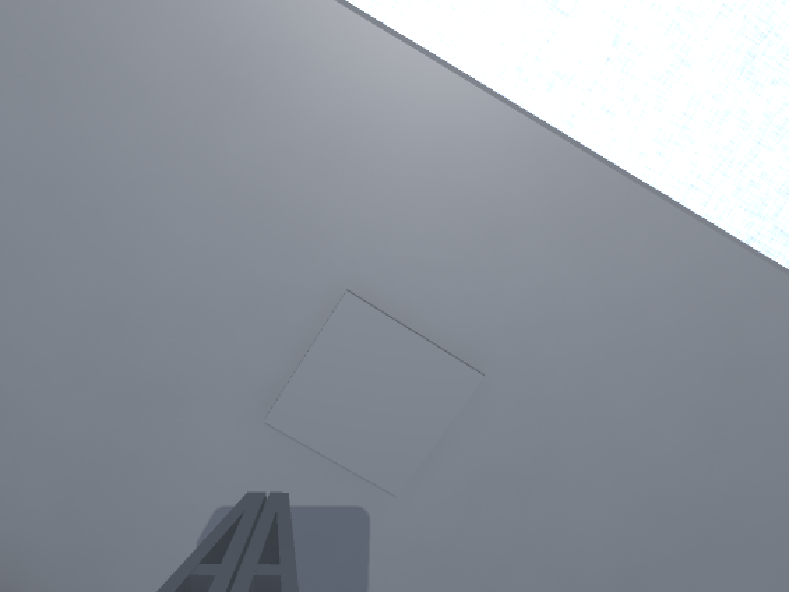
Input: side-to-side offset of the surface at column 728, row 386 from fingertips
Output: right 147 millimeters
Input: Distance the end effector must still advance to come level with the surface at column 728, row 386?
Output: 101 millimeters
